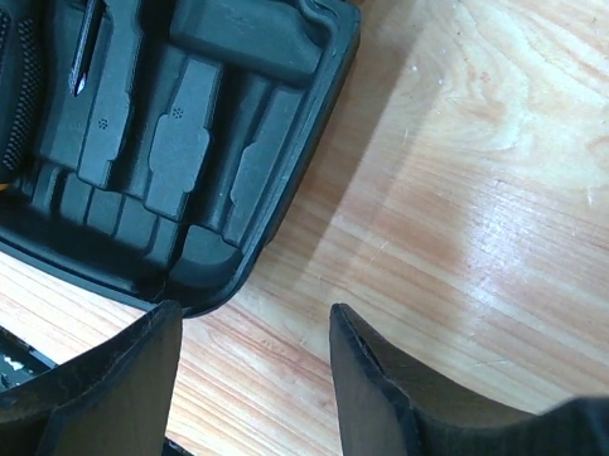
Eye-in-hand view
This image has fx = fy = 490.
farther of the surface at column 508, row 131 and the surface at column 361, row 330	the surface at column 508, row 131
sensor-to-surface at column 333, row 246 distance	0.17 metres
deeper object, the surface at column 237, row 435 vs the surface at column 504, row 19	the surface at column 237, row 435
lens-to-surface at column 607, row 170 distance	0.15 metres
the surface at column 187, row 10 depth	0.16 metres
